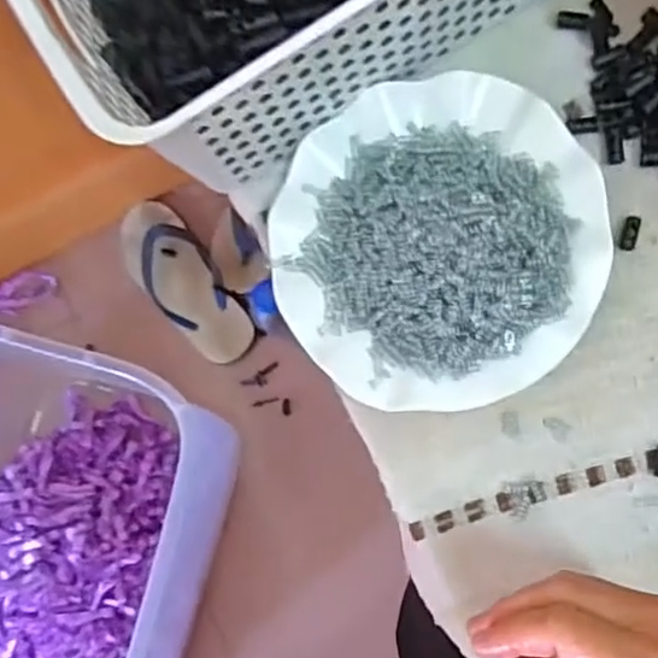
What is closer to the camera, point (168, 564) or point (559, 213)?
point (559, 213)

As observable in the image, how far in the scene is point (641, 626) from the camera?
0.877ft

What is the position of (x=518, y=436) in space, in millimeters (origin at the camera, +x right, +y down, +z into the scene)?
(110, 63, 401)

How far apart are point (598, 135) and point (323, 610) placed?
0.709 meters

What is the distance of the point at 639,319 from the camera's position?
0.398 meters

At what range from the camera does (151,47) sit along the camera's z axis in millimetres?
412

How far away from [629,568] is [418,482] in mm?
126

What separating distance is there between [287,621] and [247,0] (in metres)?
0.751

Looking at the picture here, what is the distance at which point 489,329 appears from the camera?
15.02 inches

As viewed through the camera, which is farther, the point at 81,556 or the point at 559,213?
the point at 81,556

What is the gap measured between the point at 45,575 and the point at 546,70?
76.4 cm

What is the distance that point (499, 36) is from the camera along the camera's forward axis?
0.447 meters

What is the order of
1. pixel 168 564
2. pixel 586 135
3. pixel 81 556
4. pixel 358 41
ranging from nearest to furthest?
pixel 358 41
pixel 586 135
pixel 168 564
pixel 81 556

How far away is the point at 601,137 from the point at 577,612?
0.888 feet

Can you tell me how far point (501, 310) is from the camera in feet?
1.238

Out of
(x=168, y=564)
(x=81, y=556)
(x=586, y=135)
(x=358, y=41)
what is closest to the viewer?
(x=358, y=41)

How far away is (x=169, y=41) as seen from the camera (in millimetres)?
401

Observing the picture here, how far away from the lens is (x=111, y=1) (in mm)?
460

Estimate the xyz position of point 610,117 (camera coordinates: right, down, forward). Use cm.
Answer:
(16.2, -11.8, 41.5)

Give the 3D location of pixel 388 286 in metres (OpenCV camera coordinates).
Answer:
(0.035, -0.021, 0.400)

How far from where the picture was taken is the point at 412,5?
1.211 feet

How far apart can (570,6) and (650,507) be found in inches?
11.51

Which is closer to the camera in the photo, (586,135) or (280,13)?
(280,13)
